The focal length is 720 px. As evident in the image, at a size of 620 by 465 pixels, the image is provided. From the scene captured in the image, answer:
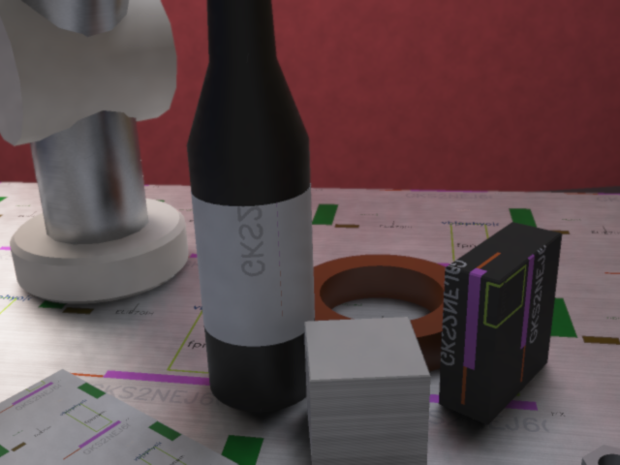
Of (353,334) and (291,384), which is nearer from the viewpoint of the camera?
(353,334)

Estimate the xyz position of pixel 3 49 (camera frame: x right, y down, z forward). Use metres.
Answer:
(-0.188, -0.112, 0.432)

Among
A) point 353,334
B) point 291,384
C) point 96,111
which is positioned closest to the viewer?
point 353,334

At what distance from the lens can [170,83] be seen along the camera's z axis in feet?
1.609

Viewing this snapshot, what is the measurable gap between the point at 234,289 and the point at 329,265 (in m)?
0.143

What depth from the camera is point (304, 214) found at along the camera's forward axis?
1.151ft

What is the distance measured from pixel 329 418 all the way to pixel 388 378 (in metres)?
0.032

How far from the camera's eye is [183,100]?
2.624 metres

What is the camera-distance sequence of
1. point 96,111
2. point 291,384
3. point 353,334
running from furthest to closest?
point 96,111 > point 291,384 > point 353,334

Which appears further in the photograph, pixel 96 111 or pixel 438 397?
pixel 96 111

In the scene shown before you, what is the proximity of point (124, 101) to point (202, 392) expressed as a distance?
20.6 cm

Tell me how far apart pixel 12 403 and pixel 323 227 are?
0.987ft

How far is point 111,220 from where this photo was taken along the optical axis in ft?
1.642

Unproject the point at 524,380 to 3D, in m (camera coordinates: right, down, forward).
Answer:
(0.114, 0.078, 0.389)

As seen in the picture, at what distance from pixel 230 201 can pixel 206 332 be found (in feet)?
0.273

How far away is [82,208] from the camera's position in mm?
491

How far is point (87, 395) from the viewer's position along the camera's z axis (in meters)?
0.392

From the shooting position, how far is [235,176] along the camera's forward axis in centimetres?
32.7

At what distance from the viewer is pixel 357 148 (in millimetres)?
2772

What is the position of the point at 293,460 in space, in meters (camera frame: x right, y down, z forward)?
(-0.008, 0.108, 0.341)

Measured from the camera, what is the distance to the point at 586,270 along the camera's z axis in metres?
0.521
